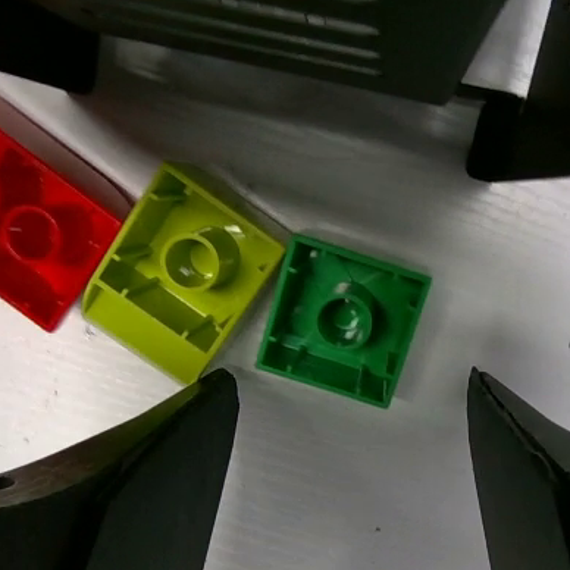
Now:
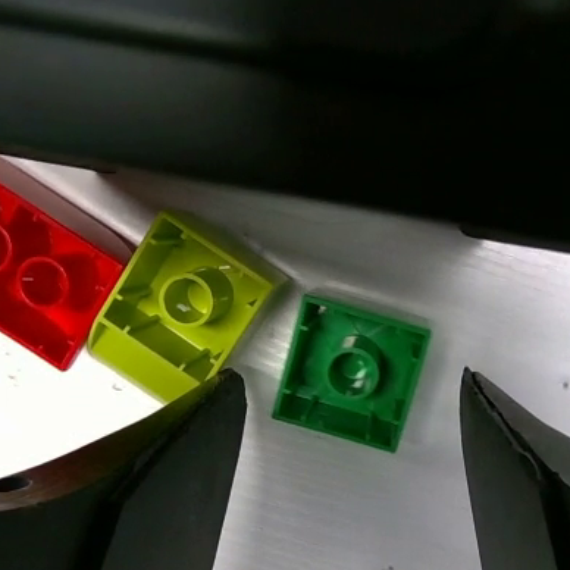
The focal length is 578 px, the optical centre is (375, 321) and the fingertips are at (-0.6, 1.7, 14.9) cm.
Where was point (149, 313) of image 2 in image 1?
[148, 275]
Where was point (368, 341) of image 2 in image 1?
[361, 288]
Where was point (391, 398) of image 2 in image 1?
[385, 351]
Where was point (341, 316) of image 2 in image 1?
[334, 260]
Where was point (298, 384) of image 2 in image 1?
[285, 332]
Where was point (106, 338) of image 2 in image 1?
[102, 301]
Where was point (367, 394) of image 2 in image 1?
[359, 346]
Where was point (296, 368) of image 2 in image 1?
[282, 313]
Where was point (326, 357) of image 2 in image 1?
[316, 304]
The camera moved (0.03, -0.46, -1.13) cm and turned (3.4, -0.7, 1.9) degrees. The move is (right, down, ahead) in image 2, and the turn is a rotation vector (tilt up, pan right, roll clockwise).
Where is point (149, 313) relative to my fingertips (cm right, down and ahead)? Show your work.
Same point in image 1: (148, 275)
Lens distortion: small
Corrected for the turn = (148, 275) rotated by (-3.4, 0.7, -1.9) degrees = (156, 317)
Parallax in x = 156 - 149 = 7 px, too small to triangulate
Depth ≈ 14.4 cm
Right of the camera = (x - centre x) * depth / focal length = (149 - 375) * 14.4 / 578 = -5.6 cm
Down from the camera = (y - centre y) * depth / focal length = (313 - 321) * 14.4 / 578 = -0.2 cm
Offset = (right, down, depth) - fingertips = (-5.6, -0.2, 14.4) - (-0.6, 1.7, 14.9) = (-5.0, -1.9, -0.5) cm
If I closed now, would that point be between the fingertips? no
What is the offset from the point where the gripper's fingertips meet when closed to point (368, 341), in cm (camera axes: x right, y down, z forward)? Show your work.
Same point in image 1: (361, 288)
Lens distortion: small
Corrected for the turn = (361, 288) rotated by (-3.4, 0.7, -1.9) degrees = (368, 323)
Parallax in y = 323 - 341 = -18 px
Pixels from centre = 323 - 321 = 2 px
Depth = (focal length * move down - pixels from centre * move ahead) / parallax = (578 * (-0.46) - 2 * (-1.13)) / (-18) = (-265.88 - (-2.26)) / (-18) = -263.62 / (-18) = 14.6 cm
Right of the camera = (x - centre x) * depth / focal length = (368 - 375) * 14.6 / 578 = -0.2 cm
Down from the camera = (y - centre y) * depth / focal length = (341 - 321) * 14.6 / 578 = 0.5 cm
Offset = (right, down, depth) - fingertips = (-0.2, 0.5, 14.6) - (-0.6, 1.7, 14.9) = (0.4, -1.2, -0.3) cm
If I closed now, would that point be between the fingertips? maybe
